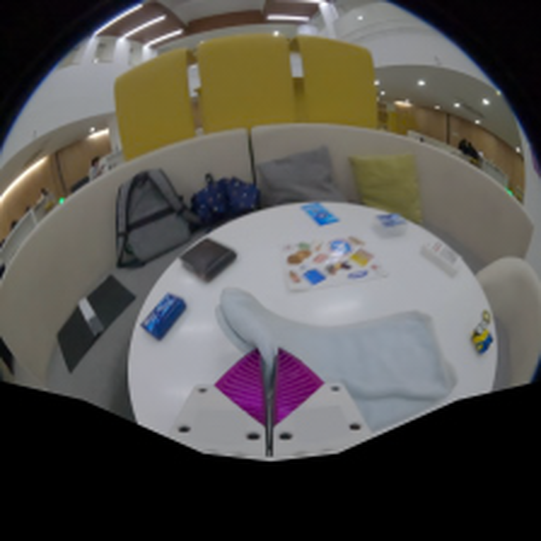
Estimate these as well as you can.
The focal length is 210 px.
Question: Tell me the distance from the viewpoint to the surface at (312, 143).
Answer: 1.059 m

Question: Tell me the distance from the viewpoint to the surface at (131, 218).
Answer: 0.865 m

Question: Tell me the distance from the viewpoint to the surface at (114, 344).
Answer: 0.576 m

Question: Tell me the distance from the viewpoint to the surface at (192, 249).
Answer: 0.489 m

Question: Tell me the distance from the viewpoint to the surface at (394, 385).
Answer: 0.224 m

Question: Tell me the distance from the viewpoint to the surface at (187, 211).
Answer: 0.971 m

